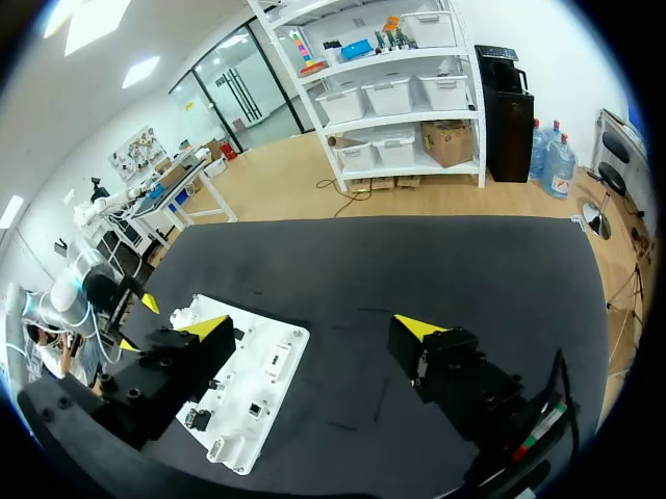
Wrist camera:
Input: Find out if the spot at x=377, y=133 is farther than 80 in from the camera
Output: no
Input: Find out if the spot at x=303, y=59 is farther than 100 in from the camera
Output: no
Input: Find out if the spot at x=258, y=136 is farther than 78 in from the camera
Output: yes
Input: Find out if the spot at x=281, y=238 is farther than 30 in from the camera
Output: no
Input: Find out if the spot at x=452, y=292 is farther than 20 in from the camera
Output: no
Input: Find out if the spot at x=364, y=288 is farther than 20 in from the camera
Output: no
